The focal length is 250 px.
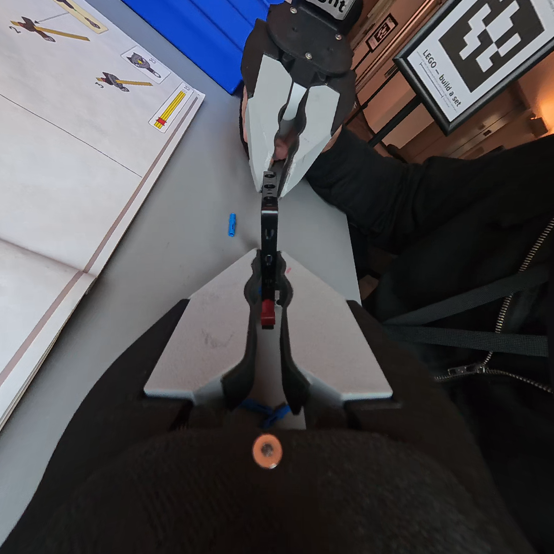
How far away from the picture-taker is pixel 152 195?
17.9cm

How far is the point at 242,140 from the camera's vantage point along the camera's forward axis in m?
0.271

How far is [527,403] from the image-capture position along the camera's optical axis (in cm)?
21.0

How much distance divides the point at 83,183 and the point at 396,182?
386 millimetres

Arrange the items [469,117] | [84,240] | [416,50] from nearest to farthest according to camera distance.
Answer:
[84,240], [416,50], [469,117]

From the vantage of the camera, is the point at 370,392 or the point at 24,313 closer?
the point at 370,392

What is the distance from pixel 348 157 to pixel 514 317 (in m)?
0.252

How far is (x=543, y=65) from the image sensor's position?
12.577ft

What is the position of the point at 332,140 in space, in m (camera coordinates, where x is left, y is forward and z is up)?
(-0.059, 0.273, 0.147)

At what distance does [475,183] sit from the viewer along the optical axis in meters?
0.326

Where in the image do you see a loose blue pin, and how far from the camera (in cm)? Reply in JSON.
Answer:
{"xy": [231, 224], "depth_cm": 21.4}

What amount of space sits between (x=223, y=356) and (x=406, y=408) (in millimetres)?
49

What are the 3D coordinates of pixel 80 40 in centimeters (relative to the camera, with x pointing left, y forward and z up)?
(16.1, 20.0, 19.4)

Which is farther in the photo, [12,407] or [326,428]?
[12,407]

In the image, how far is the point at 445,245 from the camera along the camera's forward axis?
12.21 inches

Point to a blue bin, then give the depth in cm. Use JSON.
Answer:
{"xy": [197, 18], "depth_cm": 28.4}

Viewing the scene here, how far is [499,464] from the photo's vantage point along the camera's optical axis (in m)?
0.204

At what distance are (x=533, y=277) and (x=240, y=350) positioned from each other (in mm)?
285

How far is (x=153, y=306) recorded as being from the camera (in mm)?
143

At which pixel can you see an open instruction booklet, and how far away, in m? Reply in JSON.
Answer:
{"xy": [51, 171], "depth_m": 0.136}
